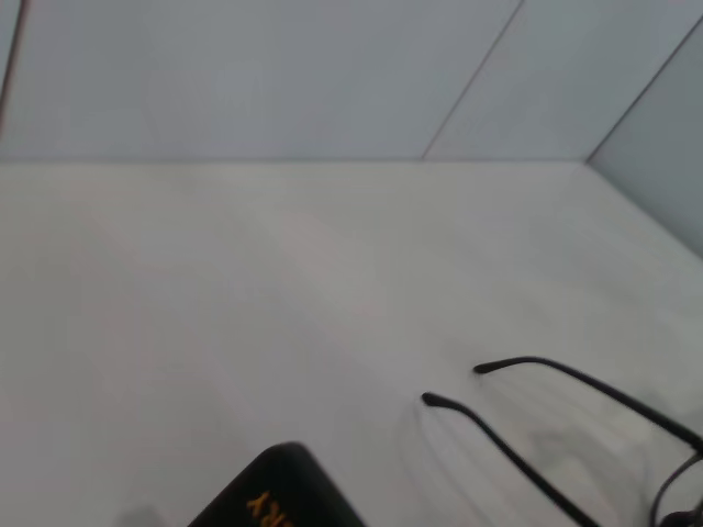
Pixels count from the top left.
For the point at (459, 83) and the point at (157, 144), whose distance to the camera is larger?
a: the point at (459, 83)
b: the point at (157, 144)
a
Depth of the point at (417, 504) from the viewer?
a: 62 in
b: 13 in
c: 6 in
d: 29 in
b
How much distance separates the camera from the point at (615, 433)?
a: 18 in
b: 11 in
c: 31 in
d: 53 in
a
